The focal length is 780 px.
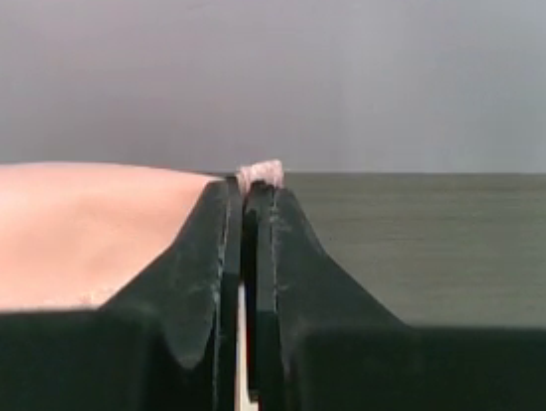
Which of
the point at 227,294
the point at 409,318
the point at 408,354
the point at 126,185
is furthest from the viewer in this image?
the point at 409,318

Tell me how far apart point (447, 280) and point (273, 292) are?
1.774 feet

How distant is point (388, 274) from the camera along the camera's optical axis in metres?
0.62

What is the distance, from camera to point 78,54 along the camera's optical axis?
540mm

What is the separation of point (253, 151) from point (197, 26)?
0.16m

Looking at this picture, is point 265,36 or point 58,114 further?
point 58,114

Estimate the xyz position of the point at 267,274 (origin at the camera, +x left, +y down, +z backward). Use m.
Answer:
(0.001, 0.008, -0.098)

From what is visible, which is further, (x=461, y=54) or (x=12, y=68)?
(x=12, y=68)

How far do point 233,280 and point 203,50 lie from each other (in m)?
0.45

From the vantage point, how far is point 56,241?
253 millimetres

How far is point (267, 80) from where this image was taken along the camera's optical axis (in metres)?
0.56

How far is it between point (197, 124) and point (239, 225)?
1.652 feet

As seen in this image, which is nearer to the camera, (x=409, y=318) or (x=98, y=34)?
(x=98, y=34)

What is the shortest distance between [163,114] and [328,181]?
0.506 ft

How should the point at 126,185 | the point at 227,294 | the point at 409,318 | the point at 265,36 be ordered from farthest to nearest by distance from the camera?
the point at 409,318 → the point at 265,36 → the point at 126,185 → the point at 227,294

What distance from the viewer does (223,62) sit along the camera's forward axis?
53.9 centimetres

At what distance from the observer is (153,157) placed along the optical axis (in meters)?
0.67

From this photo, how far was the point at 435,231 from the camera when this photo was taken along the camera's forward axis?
24.93 inches

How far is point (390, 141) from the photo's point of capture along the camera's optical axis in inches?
24.35

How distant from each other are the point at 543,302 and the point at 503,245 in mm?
53

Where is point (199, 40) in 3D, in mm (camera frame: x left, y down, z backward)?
(50, -112, -519)

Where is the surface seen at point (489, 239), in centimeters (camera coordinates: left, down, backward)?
(-17.1, 2.5, -62.4)

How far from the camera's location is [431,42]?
0.51 meters
